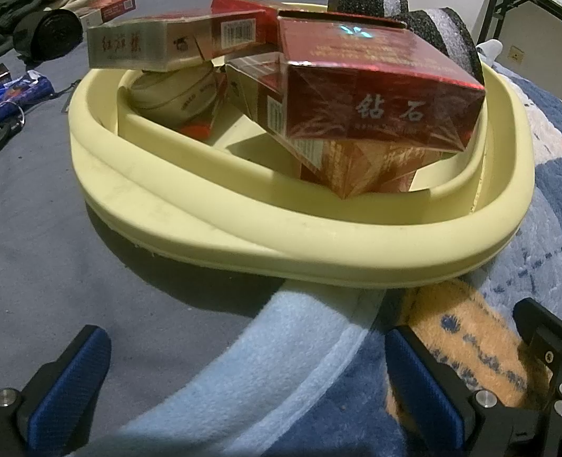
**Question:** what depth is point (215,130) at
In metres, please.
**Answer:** 0.172 metres

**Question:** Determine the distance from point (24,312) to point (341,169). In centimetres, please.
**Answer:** 13.2 centimetres

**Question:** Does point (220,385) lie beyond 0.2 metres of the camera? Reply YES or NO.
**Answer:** NO

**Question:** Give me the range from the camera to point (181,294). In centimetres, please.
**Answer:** 11.5 centimetres

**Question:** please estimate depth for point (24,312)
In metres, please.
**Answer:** 0.098 metres

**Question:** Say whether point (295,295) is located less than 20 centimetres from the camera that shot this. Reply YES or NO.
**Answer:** YES

